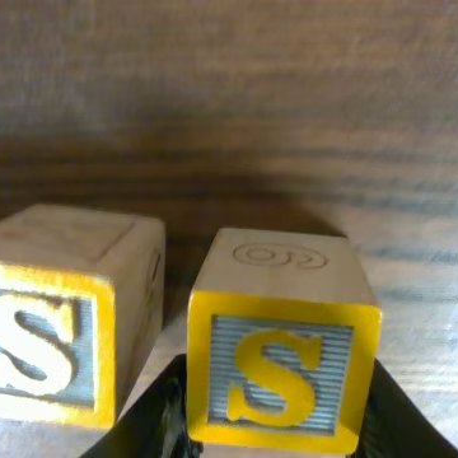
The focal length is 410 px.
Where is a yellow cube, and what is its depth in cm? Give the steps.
Position in the image: (283, 309)
Edge pixels: (188, 332), (375, 349)
Span in pixels = sqrt((375 - 188)**2 + (349 - 332)**2) = 188 px
Real span ~ 3.1 cm
Distance from the camera = focal length * real span / span in pixels = 410 * 3.1 / 188 = 6.8 cm
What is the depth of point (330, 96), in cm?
8.3
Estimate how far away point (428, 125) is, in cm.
8.4
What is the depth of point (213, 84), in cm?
8.4
